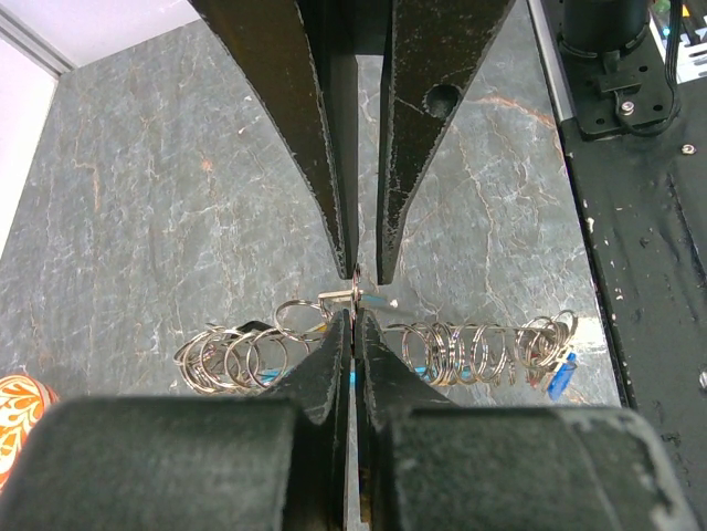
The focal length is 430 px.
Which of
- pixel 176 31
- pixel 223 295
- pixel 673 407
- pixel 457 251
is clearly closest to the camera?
pixel 673 407

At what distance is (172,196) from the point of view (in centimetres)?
50.2

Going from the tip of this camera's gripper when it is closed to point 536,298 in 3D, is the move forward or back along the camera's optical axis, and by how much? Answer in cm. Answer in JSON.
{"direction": "forward", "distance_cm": 17.2}

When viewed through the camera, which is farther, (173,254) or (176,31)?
(176,31)

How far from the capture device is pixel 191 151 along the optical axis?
1.703 ft

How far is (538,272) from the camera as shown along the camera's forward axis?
12.88 inches

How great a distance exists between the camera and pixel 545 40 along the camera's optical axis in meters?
0.395

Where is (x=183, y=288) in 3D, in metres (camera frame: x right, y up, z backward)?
(-0.181, -0.022, -0.445)

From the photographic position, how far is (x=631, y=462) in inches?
1.22

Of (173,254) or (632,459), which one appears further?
(173,254)

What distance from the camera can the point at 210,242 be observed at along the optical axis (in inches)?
17.91

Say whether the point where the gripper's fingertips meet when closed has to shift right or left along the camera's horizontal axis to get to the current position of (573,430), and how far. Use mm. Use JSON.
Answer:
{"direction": "right", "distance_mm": 18}

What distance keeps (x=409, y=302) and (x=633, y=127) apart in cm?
22.1

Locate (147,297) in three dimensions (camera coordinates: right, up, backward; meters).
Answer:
(-0.226, -0.032, -0.459)

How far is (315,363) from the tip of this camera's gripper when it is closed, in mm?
51

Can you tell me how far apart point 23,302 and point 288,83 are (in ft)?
1.959

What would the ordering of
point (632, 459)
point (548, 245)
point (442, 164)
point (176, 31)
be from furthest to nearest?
point (176, 31), point (442, 164), point (548, 245), point (632, 459)

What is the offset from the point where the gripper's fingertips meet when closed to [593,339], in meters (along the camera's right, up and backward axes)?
(0.164, -0.031, -0.149)

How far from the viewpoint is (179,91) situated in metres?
0.571

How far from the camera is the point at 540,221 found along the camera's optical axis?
340mm

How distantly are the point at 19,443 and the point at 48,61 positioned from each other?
0.616 m

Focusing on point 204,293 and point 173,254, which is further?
point 173,254

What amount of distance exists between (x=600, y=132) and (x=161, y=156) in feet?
1.572

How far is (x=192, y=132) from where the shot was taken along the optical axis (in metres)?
0.531

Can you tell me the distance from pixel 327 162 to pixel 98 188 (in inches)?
21.91

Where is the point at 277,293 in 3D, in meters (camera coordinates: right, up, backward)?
(-0.076, -0.025, -0.402)

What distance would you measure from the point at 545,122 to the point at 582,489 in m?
0.394
